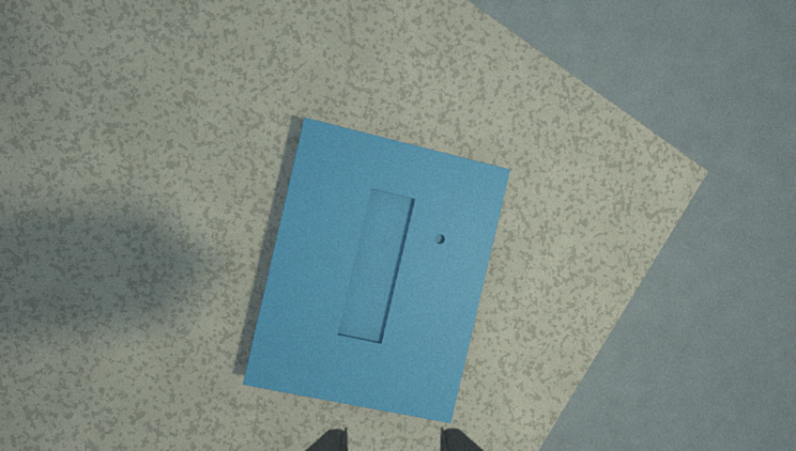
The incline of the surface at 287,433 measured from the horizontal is 0°.
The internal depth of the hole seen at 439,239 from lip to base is 0.005 m.
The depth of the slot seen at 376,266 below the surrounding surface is 0.005 m.
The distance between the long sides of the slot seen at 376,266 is 0.035 m.
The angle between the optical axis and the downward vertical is 6°.
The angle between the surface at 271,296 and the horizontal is 0°.
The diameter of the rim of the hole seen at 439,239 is 0.008 m.
